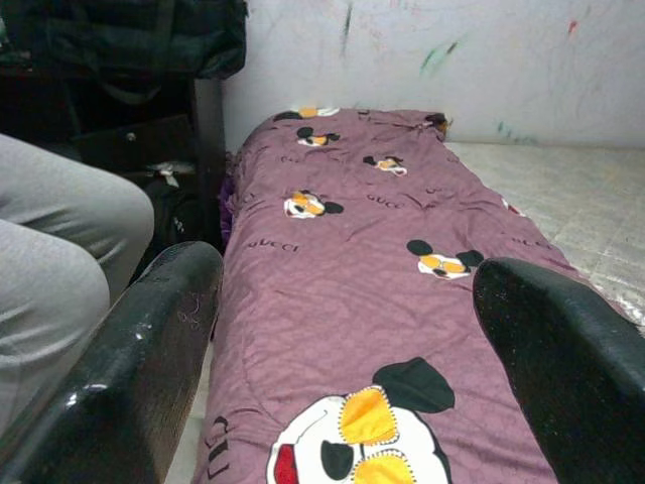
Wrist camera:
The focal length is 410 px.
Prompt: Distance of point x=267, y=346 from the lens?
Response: 56.9 cm

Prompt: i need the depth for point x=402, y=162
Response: 115.2 cm

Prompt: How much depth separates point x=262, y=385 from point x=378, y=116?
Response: 83.3 cm

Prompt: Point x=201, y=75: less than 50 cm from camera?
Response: No

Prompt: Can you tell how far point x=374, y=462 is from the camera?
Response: 42.8 cm

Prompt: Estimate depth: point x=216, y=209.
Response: 122.8 cm

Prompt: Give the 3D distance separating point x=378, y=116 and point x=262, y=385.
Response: 105.3 cm

